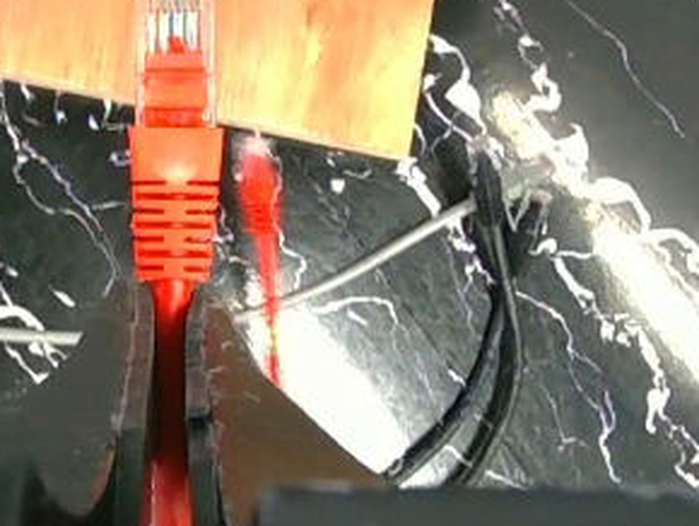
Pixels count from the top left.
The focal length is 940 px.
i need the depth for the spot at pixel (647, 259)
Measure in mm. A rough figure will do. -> 504
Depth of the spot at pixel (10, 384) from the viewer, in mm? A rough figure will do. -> 425
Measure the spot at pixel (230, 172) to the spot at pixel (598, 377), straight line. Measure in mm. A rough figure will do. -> 207
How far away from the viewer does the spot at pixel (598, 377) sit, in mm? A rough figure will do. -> 494
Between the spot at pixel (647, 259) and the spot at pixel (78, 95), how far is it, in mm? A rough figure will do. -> 296
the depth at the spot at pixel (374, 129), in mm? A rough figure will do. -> 461
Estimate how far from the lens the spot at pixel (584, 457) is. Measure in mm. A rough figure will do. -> 489
